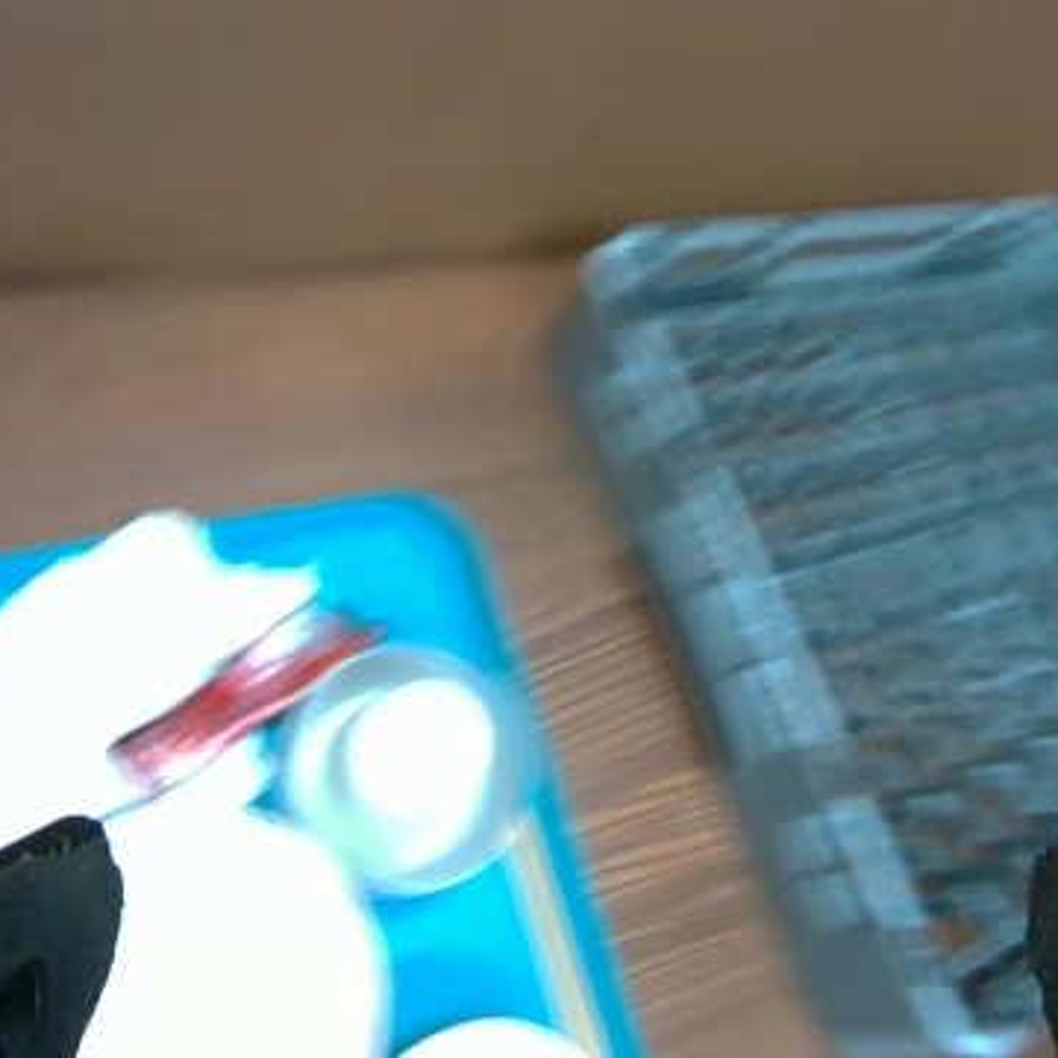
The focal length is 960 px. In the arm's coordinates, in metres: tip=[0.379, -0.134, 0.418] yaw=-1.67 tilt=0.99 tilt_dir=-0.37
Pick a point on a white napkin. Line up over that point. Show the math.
White napkin: pixel (254, 959)
Going straight down, the gripper lands at: (226, 985)
Offset right in the picture: about 0.011 m
Offset up in the picture: about 0.011 m
Picture right, in the arm's axes = (cos(yaw), sin(yaw)) = (cos(-1.67), sin(-1.67)) = (-0.099, -0.995)
Picture up, in the arm's axes = (-sin(yaw), cos(yaw)) = (0.995, -0.099)
Move = offset right * picture right + offset up * picture up = 0.011 * (-0.099, -0.995) + 0.011 * (0.995, -0.099) = (0.010, -0.012) m
New position = tip + move = (0.379, -0.134) + (0.010, -0.012) = (0.389, -0.146) m
Distance to move = sqrt(0.010^2 + (-0.012)^2) = 0.016 m
Already lined up (within 0.02 m)? 0.016 < 0.02, so yes
